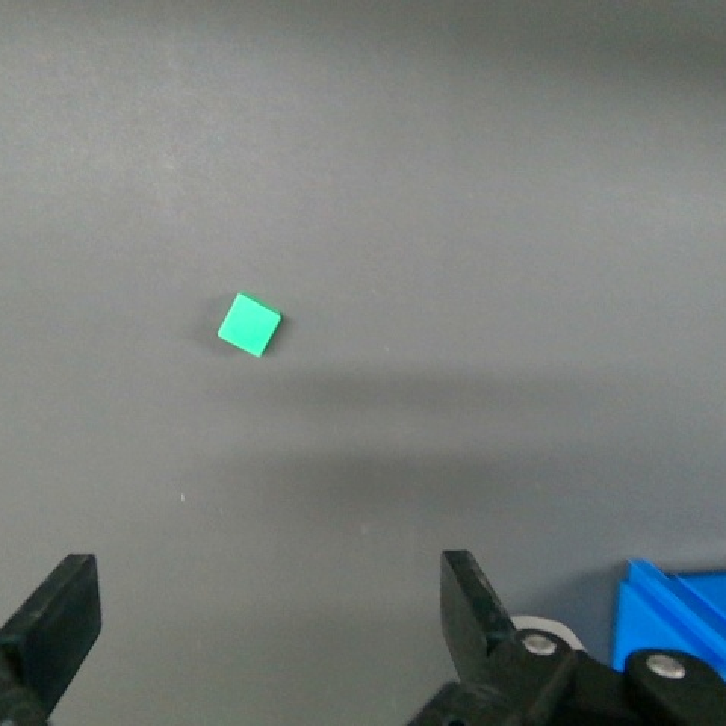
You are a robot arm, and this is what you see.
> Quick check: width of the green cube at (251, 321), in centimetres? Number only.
3.6
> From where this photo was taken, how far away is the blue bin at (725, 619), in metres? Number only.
0.446
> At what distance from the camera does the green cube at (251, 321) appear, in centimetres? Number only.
43.7
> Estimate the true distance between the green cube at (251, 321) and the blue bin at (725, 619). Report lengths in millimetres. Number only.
428
